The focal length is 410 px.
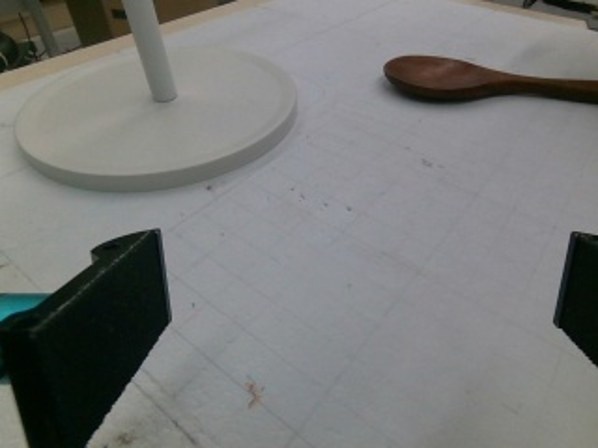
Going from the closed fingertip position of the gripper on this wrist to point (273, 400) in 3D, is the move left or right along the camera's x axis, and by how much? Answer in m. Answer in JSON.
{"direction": "left", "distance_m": 0.026}

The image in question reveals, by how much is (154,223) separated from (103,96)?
0.155m

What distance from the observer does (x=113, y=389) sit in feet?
0.247

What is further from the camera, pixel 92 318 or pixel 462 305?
pixel 462 305

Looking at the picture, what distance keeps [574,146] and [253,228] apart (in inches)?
9.69

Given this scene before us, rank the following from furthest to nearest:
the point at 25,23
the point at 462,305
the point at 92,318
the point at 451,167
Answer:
the point at 25,23 → the point at 451,167 → the point at 462,305 → the point at 92,318

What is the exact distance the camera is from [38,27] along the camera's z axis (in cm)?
172.7

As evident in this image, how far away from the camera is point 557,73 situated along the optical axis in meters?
0.382

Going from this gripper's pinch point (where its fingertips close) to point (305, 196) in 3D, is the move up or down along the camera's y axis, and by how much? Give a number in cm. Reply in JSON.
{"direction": "up", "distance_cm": 2.4}

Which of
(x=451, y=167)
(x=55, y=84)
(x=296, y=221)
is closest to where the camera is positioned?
(x=296, y=221)

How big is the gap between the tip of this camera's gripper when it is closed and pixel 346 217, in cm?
12.5

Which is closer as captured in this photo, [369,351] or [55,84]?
[369,351]

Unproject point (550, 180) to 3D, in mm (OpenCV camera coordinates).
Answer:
(168, -29, 260)

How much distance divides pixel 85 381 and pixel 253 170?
0.214 meters

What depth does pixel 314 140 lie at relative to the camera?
29.7 cm

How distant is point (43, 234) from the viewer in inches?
9.13

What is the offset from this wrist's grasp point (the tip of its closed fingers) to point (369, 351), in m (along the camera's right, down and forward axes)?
(0.014, 0.048, 0.061)

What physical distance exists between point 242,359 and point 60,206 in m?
0.156

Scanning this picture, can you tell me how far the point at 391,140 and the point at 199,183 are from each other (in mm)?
140

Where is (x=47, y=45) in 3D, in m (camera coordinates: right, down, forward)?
(-1.055, -0.752, 1.758)

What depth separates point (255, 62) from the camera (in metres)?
0.374

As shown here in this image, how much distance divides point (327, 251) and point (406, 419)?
92mm

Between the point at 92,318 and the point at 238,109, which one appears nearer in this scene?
the point at 92,318

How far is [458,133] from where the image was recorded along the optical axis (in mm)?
304

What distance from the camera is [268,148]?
0.938 feet

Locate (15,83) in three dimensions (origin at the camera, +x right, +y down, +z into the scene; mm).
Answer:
(-264, -132, 392)

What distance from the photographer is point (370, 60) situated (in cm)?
40.4
